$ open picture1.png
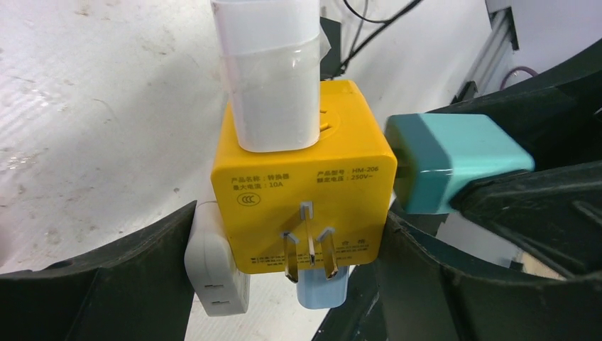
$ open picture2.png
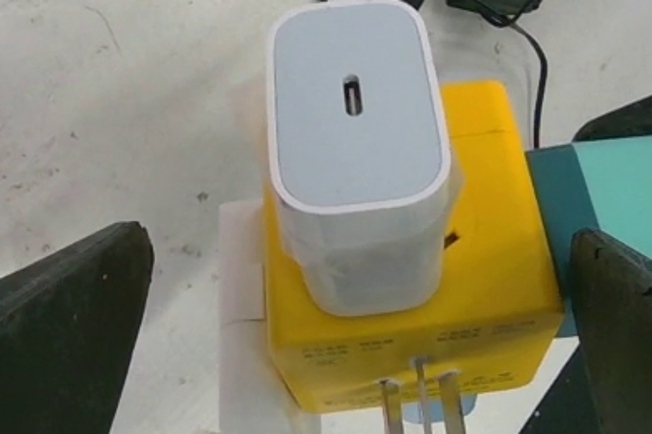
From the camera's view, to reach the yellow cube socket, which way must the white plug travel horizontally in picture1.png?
right

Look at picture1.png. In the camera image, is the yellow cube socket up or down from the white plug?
up

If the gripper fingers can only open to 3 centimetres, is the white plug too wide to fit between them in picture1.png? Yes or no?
no

